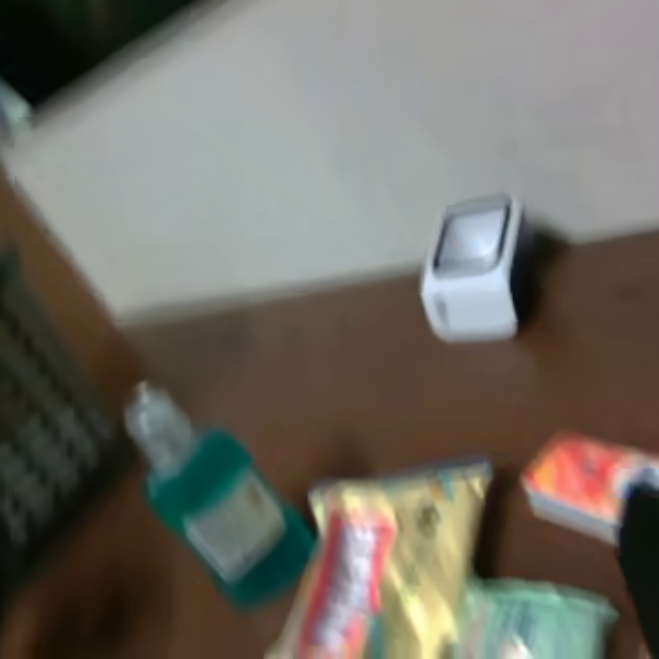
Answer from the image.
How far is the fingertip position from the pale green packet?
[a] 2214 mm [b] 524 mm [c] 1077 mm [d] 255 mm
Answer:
d
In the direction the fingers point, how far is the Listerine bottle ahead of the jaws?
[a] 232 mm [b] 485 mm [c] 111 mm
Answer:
a
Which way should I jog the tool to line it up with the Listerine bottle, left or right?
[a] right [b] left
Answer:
b
